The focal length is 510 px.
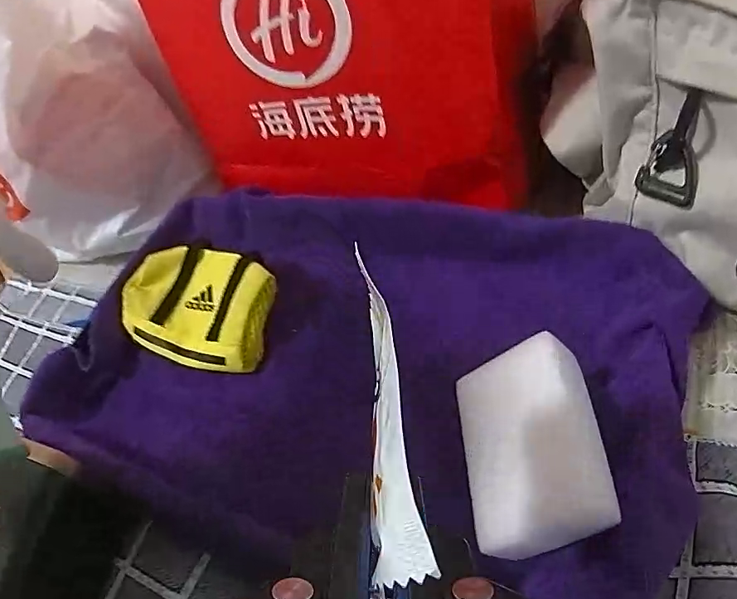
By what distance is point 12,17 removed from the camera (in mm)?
244

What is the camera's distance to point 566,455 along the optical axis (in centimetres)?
16.2

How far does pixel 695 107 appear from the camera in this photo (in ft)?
0.656

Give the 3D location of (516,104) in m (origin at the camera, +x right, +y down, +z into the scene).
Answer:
(0.082, -0.113, 0.269)

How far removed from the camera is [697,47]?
0.184 meters

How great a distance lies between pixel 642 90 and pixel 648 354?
5.32 inches

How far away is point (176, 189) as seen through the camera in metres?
0.385

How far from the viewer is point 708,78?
187 mm

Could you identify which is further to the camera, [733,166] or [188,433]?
[188,433]

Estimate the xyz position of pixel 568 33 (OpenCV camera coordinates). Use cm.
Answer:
(12.0, -16.8, 26.9)

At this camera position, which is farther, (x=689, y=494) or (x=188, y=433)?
(x=188, y=433)

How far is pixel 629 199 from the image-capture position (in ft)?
0.803

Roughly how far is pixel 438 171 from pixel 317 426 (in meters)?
0.160

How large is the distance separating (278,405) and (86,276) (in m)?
0.260

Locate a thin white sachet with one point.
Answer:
(391, 425)

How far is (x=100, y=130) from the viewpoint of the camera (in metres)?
0.330

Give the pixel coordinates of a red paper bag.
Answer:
(337, 12)

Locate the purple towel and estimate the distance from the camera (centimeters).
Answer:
(248, 393), 27.0 centimeters

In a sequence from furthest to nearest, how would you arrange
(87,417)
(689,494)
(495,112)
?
(87,417) → (495,112) → (689,494)

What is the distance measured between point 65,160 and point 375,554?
356mm

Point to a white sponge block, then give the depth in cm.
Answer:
[532, 450], 17.1 cm

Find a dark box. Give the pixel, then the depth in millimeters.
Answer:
[14, 567], 162 millimeters
